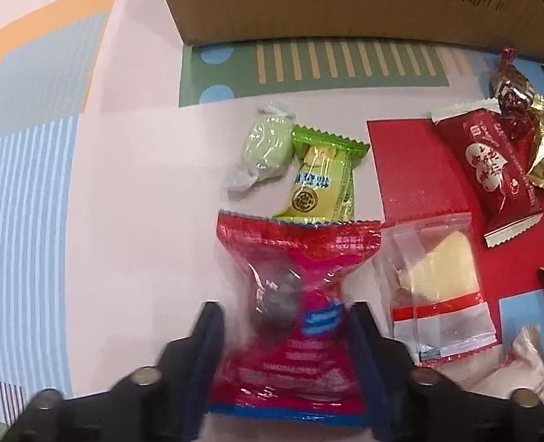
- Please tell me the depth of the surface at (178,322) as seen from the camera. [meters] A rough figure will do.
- The camera is 0.13 m from the surface at (178,322).
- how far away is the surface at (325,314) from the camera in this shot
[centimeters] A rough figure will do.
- About 10 cm.
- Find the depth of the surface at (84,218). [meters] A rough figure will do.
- About 0.15 m from the camera.
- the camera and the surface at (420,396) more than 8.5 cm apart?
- no
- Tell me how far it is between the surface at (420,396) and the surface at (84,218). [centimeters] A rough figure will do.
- Somewhere around 15 cm.
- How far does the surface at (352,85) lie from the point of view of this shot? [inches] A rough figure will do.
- Its depth is about 6 in.
